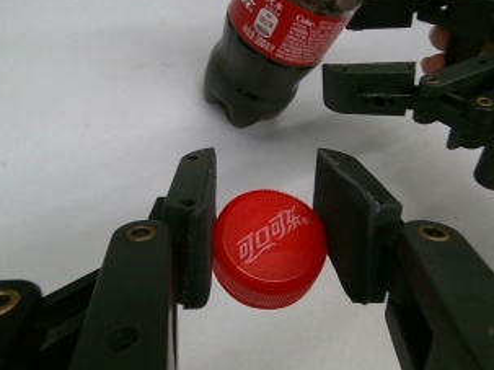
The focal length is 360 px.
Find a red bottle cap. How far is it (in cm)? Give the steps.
Location: (269, 248)
Endpoints: (270, 189), (270, 308)
Span in pixels = 308 - 189 = 119 px
Physical span ≈ 3.1 cm
Depth = focal length * physical span / span in pixels = 360 * 3.1 / 119 = 9.4 cm
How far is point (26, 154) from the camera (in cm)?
18.3
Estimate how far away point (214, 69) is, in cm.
21.5
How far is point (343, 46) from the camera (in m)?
0.332
